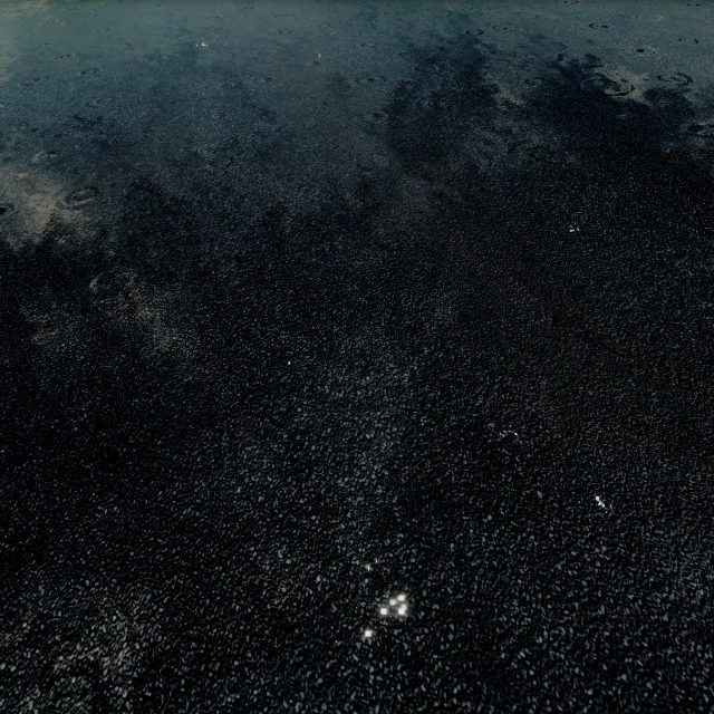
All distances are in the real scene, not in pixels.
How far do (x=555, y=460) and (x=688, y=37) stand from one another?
4.55m

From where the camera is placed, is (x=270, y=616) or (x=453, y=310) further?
(x=453, y=310)

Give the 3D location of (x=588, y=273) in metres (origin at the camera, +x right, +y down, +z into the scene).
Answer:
(1.05, -0.38, 1.62)

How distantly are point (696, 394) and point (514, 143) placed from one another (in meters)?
1.87

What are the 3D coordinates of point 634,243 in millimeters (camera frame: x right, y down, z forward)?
(1332, -544, 1715)

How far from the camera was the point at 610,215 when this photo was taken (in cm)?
185

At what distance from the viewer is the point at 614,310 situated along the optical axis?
1.49 metres

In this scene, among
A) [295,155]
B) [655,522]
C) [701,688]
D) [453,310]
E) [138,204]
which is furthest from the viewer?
[295,155]

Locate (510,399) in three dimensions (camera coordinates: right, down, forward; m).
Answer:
(0.55, 0.15, 1.28)

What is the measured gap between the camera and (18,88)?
3.47 m

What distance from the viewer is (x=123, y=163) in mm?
2471

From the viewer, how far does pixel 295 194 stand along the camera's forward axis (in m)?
2.12

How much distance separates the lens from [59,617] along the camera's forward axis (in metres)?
0.98

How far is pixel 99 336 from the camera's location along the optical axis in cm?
157

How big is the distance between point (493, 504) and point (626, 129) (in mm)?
2687

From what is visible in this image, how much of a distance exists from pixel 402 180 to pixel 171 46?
12.6ft

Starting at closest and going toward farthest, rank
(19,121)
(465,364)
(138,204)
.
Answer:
(465,364) → (138,204) → (19,121)

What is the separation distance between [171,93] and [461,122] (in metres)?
2.57

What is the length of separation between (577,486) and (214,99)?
374cm

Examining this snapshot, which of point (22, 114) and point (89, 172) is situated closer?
point (89, 172)

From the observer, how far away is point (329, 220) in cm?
196

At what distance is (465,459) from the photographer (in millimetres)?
1168

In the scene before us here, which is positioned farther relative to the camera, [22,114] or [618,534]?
[22,114]
